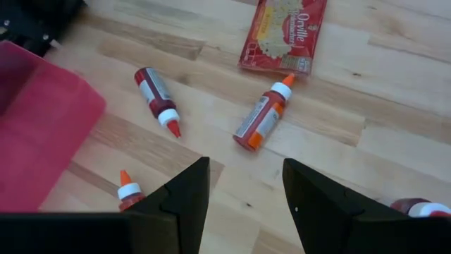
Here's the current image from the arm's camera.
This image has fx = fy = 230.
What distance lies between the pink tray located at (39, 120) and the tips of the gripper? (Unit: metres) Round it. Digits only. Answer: 0.43
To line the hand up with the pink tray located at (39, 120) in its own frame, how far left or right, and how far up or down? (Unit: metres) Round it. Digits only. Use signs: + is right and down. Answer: -0.33, 0.07
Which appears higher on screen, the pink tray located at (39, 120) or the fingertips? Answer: the pink tray located at (39, 120)
